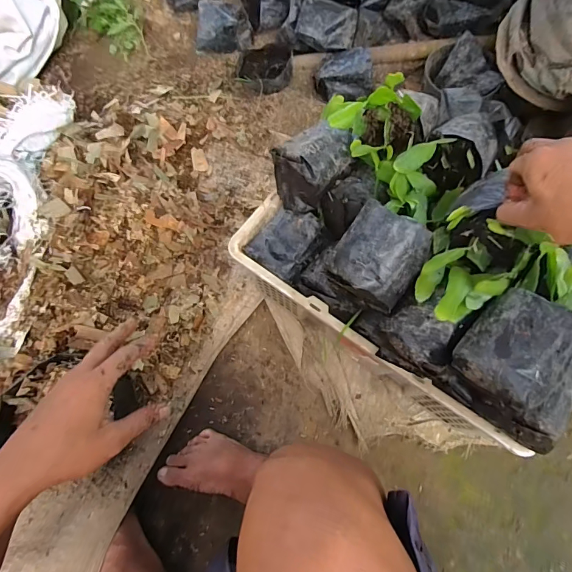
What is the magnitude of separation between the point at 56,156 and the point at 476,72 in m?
0.785

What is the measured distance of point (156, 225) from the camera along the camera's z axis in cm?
67.1

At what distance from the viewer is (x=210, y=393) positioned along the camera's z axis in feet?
2.141

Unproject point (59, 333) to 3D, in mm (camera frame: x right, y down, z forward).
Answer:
(-349, 74, 594)

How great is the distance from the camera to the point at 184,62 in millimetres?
870

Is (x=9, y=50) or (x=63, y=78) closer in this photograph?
(x=9, y=50)

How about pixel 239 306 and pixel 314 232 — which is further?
pixel 239 306

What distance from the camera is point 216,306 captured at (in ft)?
2.277

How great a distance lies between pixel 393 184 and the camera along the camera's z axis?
0.462 m

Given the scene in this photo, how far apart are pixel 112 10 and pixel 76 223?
0.628 m

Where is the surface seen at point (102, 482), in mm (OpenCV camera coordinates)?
(-280, 299, 588)

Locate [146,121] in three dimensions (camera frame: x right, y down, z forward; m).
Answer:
(-0.272, -0.320, 0.749)

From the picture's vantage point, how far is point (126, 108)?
0.779m

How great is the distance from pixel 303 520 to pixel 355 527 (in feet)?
0.090

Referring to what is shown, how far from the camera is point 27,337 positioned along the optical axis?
601 millimetres

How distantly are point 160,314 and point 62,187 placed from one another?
0.258 m

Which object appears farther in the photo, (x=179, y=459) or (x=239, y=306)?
(x=239, y=306)

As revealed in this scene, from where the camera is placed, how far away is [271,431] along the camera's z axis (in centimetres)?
64.5

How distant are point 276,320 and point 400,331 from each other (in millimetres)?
288

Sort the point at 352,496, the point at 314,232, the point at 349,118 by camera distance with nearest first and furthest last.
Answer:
the point at 352,496 < the point at 349,118 < the point at 314,232

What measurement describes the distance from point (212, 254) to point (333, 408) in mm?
351

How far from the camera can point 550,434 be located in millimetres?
400

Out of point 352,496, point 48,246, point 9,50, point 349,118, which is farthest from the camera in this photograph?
point 9,50
